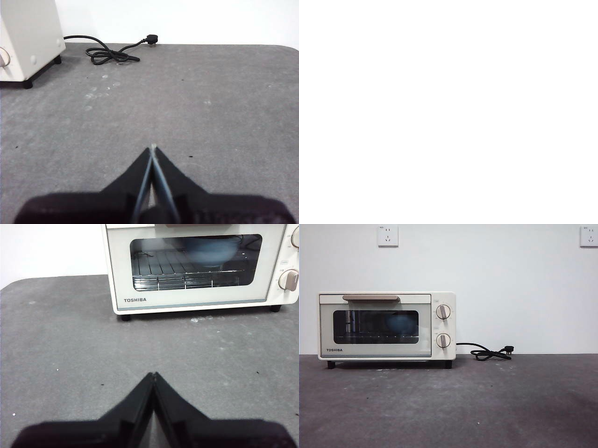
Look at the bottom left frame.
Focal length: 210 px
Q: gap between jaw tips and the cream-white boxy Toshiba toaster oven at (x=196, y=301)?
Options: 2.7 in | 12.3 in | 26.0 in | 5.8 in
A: 12.3 in
